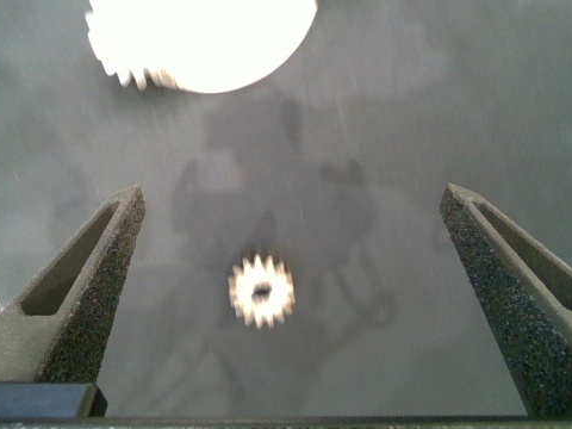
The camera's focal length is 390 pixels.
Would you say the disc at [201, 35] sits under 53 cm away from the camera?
yes
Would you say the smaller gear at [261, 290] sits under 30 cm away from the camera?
yes
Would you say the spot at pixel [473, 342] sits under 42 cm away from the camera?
yes
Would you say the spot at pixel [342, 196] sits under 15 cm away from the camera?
no
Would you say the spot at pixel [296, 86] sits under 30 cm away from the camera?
yes
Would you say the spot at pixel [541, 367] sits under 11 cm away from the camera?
yes
